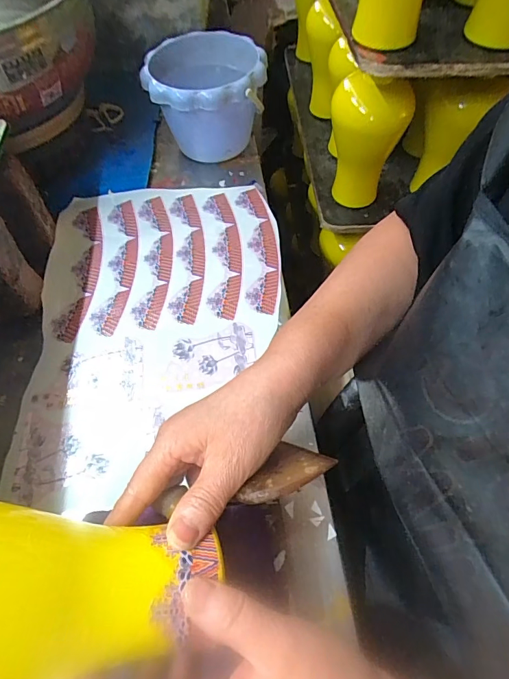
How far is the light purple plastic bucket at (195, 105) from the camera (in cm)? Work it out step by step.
Opposite edges: (203, 31), (203, 163)
Actual size ~ 18.2 cm
Size in the image = 163 - 31 = 132 px
Focal length ~ 410 px
Depth = focal length * actual size / size in the image = 410 * 18.2 / 132 = 56.5 cm
